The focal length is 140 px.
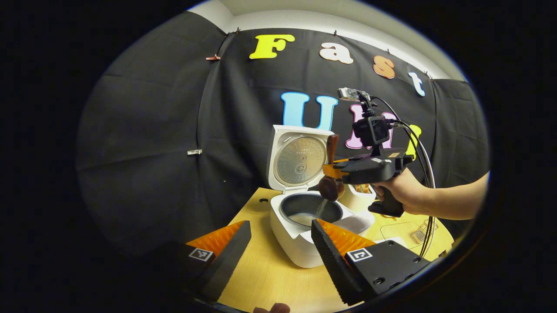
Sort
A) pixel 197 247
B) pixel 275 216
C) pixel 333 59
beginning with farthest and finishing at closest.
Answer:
pixel 333 59
pixel 275 216
pixel 197 247

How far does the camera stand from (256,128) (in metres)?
0.77

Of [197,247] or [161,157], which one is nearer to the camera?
[197,247]

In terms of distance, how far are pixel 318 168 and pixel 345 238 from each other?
0.43 m

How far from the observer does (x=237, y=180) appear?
0.86 m

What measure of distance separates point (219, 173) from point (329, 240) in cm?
88.2

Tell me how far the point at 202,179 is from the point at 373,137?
0.96 metres

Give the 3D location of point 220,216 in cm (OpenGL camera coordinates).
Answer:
(-45.5, -49.7, -91.2)

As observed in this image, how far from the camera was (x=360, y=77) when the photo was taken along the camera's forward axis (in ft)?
2.05

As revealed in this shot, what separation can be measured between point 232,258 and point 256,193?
0.72 m

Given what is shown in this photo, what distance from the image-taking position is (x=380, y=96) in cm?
64.0

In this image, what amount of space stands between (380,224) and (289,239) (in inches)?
19.80

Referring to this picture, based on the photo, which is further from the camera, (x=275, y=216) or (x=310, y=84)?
(x=310, y=84)

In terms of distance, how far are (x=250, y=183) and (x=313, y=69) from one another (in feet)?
2.97

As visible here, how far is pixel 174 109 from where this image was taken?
21.37 inches

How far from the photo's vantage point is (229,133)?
2.600 ft

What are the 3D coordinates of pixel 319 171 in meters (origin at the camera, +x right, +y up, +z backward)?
(0.154, -0.053, -0.522)

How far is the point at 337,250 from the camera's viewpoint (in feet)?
0.25

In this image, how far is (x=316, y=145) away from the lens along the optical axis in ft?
1.47

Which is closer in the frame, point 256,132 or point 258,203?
point 258,203

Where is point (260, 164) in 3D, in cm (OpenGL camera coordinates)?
(-11.9, -3.7, -82.5)

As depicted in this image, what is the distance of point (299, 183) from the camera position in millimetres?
515

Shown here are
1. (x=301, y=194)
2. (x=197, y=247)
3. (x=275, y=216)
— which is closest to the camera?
(x=197, y=247)
